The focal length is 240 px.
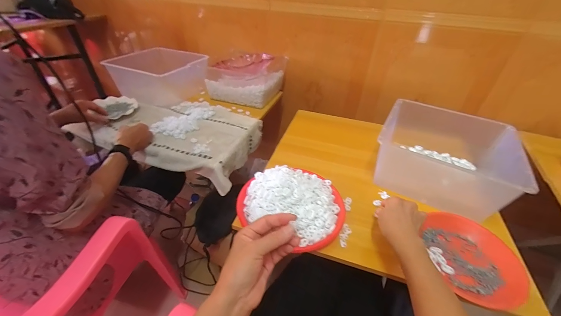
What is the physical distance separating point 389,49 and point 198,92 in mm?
777

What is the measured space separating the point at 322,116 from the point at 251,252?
0.663 m

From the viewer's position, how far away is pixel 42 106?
387mm

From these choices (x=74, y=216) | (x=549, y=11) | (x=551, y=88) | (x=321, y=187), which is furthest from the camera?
(x=551, y=88)

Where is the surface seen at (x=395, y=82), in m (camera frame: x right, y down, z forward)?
(0.465, -0.306, 0.963)

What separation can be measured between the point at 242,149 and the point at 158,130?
0.931 ft

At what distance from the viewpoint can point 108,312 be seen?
0.745 metres

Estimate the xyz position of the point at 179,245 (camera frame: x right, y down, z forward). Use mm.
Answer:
(-373, 321, 879)

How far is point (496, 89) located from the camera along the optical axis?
84.8 centimetres

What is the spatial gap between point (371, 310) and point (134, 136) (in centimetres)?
75.0

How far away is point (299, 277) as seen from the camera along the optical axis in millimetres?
604

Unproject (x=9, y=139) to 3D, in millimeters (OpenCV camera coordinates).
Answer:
(-395, -26, 347)

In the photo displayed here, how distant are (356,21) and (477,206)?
2.381ft

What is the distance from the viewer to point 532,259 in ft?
2.817

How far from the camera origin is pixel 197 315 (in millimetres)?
274

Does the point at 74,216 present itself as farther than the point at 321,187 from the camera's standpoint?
No

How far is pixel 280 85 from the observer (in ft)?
3.423

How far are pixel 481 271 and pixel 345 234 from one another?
0.254m

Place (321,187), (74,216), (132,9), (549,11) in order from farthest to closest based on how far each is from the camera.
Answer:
(132,9) > (549,11) > (321,187) > (74,216)

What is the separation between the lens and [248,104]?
92.0 cm

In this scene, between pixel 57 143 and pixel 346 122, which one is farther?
pixel 346 122

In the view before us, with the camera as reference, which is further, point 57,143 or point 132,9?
point 132,9

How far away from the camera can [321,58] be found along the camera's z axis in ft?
3.334
